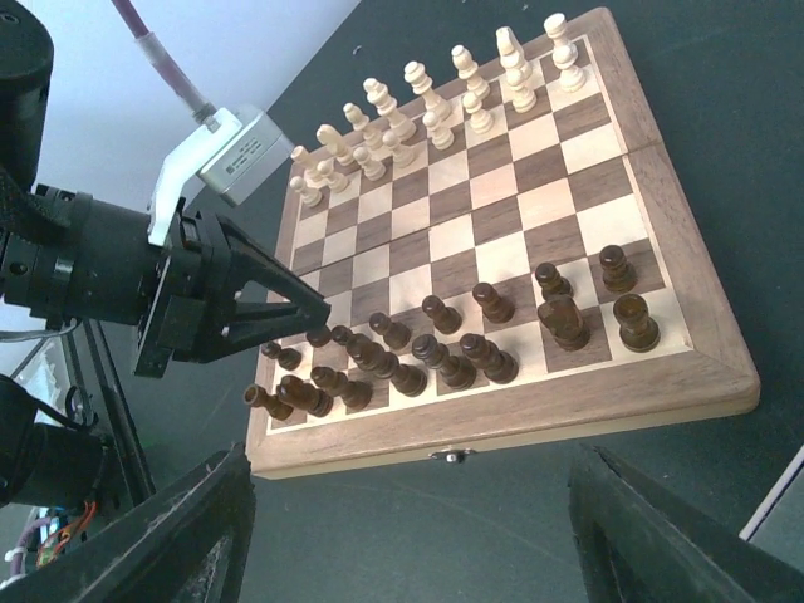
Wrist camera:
Determine the vertical component, in the gripper camera image, of the board at 570,176's offset from the gripper's pointing line. Use centimeters.
Answer: 1.4cm up.
Would you say the board at 570,176 is left or right of the gripper?
Answer: Right.
What's the approach distance from the fingertips to the board at 570,176 in centimeters?
Answer: About 21.5cm.
